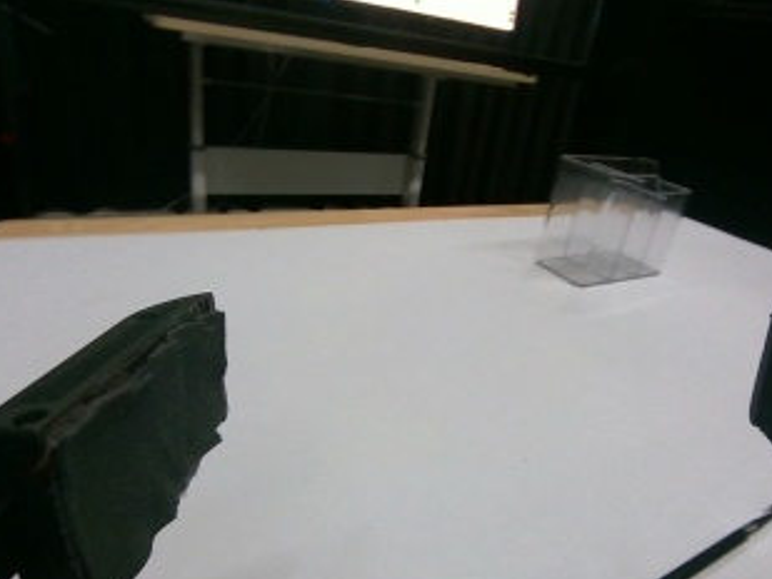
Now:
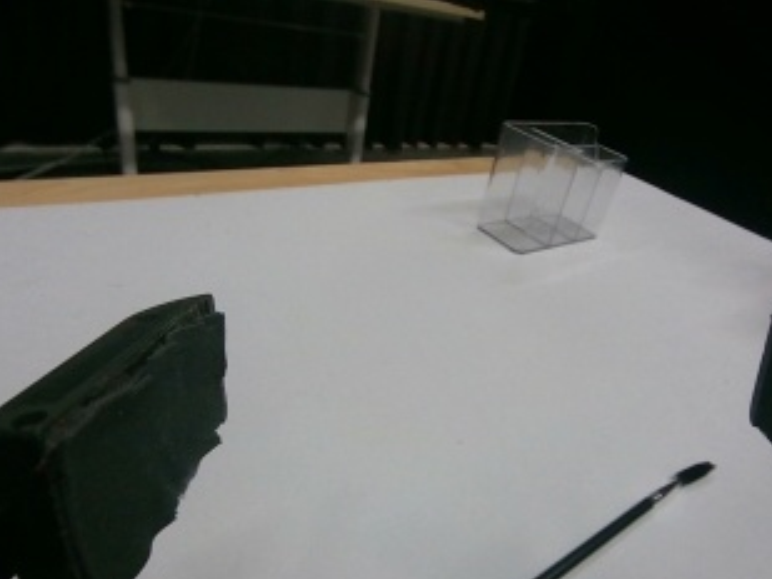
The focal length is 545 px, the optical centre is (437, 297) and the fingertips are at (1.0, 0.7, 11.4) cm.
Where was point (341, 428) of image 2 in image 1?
[396, 443]
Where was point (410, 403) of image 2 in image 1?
[470, 421]
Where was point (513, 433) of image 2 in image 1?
[581, 454]
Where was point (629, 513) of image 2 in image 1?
[721, 544]
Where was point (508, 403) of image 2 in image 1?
[574, 425]
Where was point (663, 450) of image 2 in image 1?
[748, 479]
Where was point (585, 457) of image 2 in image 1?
[664, 483]
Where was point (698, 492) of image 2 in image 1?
out of view
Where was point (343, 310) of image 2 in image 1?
[400, 333]
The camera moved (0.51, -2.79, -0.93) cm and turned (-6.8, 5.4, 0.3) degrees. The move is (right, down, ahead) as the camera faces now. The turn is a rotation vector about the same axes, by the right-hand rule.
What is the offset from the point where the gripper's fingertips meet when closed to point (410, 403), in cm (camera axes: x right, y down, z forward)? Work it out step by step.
Same point in image 1: (470, 421)
Lens distortion: small
With the camera's turn undone = (470, 421) rotated by (6.8, -5.4, -0.3) degrees = (419, 354)
Parallax in y = 354 - 403 = -49 px
Pixels from centre = 354 - 297 = 57 px
Depth = (focal length * move down - pixels from centre * move ahead) / parallax = (545 * (-2.79) - 57 * (-0.93)) / (-49) = (-1520.55 - (-53.01)) / (-49) = -1467.54 / (-49) = 29.9 cm
Right of the camera = (x - centre x) * depth / focal length = (410 - 437) * 29.9 / 545 = -1.5 cm
Down from the camera = (y - centre y) * depth / focal length = (403 - 297) * 29.9 / 545 = 5.8 cm
Offset = (right, down, depth) - fingertips = (-1.5, 5.8, 29.9) - (1.0, 0.7, 11.4) = (-2.5, 5.1, 18.5) cm
Between the fingers? no
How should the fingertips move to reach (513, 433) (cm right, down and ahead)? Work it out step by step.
Same point in image 1: (581, 454)
Lens distortion: small
With the camera's turn undone = (581, 454) rotated by (6.8, -5.4, -0.3) degrees = (525, 383)
Parallax in y = 383 - 433 = -50 px
Pixels from centre = 383 - 297 = 86 px
Depth = (focal length * move down - pixels from centre * move ahead) / parallax = (545 * (-2.79) - 86 * (-0.93)) / (-50) = (-1520.55 - (-79.98)) / (-50) = -1440.57 / (-50) = 28.8 cm
Right of the camera = (x - centre x) * depth / focal length = (513 - 437) * 28.8 / 545 = 4.0 cm
Down from the camera = (y - centre y) * depth / focal length = (433 - 297) * 28.8 / 545 = 7.2 cm
Offset = (right, down, depth) - fingertips = (4.0, 7.2, 28.8) - (1.0, 0.7, 11.4) = (3.0, 6.5, 17.4) cm
Between the fingers? no
